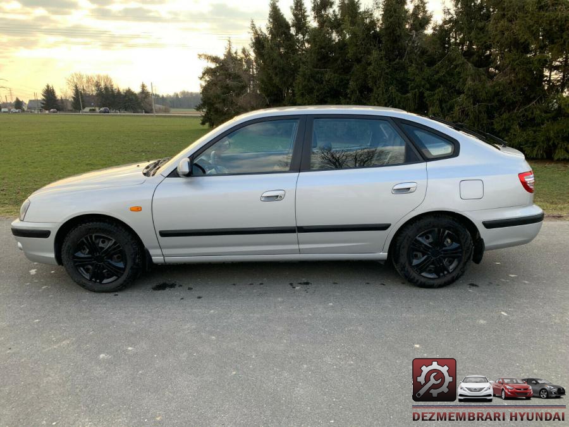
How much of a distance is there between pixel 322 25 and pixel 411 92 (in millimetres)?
5811

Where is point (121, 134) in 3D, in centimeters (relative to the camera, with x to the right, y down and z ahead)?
(-1060, -514, 2789)

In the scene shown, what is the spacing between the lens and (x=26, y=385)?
263 centimetres

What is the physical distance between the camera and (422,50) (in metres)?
13.4

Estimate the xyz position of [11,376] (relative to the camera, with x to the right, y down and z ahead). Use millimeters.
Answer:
(-1730, 1034, 2717)

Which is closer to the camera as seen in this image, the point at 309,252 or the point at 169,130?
the point at 309,252

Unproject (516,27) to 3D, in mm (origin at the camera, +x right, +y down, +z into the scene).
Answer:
(5810, -4660, 10742)

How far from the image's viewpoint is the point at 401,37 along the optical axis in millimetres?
13375

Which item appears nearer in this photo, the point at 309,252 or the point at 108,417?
the point at 108,417

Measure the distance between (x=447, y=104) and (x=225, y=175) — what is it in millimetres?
10650

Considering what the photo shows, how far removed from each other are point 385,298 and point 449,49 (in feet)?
37.8

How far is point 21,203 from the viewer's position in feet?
25.2

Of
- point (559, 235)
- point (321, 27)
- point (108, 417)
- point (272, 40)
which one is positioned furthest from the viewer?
point (272, 40)

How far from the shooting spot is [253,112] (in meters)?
4.21

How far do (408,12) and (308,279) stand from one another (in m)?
11.9

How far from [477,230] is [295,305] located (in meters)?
1.76

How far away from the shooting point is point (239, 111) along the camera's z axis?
26062mm

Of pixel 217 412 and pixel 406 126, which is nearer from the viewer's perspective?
pixel 217 412

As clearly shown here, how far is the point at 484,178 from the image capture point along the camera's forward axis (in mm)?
3725

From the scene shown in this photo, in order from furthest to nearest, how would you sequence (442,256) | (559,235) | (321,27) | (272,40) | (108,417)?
1. (272,40)
2. (321,27)
3. (559,235)
4. (442,256)
5. (108,417)

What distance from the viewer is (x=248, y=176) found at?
12.3 feet

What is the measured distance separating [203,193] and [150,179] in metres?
0.53

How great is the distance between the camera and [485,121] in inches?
472
